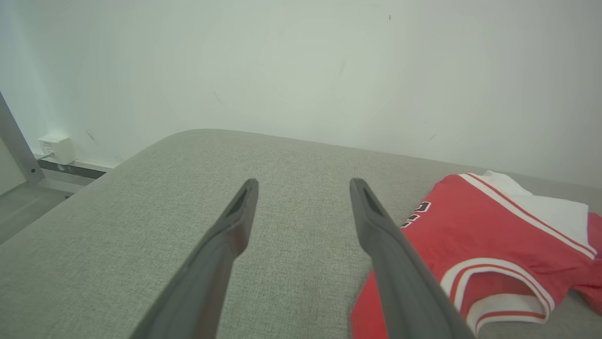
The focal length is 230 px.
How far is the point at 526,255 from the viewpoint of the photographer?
19.3 cm

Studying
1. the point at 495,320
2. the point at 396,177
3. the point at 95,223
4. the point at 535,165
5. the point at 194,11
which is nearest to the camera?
the point at 495,320

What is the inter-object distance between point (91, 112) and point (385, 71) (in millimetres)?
858

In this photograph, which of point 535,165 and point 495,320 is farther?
point 535,165

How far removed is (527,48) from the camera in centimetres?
46.6

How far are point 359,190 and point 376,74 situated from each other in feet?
1.719

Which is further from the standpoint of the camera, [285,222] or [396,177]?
[396,177]

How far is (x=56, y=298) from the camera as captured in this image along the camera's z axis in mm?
174

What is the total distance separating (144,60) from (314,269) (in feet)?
2.271

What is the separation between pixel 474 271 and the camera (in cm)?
17.7

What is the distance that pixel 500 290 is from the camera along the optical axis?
183 mm

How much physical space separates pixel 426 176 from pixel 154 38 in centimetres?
69.7

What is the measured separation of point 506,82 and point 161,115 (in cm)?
89.3

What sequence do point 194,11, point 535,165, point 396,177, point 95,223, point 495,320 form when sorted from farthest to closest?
1. point 535,165
2. point 194,11
3. point 396,177
4. point 95,223
5. point 495,320

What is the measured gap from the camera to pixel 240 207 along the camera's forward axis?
0.091 metres

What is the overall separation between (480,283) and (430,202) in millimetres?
107

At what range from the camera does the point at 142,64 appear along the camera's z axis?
592 millimetres

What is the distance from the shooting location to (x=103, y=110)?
0.673m

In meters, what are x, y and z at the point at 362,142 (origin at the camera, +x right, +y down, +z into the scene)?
(0.171, -0.100, 0.616)

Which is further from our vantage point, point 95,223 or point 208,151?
point 208,151

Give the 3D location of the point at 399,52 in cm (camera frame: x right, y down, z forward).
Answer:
(22.6, -28.6, 50.6)

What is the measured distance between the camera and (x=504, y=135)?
1.833 ft

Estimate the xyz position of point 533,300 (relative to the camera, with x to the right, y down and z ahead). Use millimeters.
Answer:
(205, 105, 186)
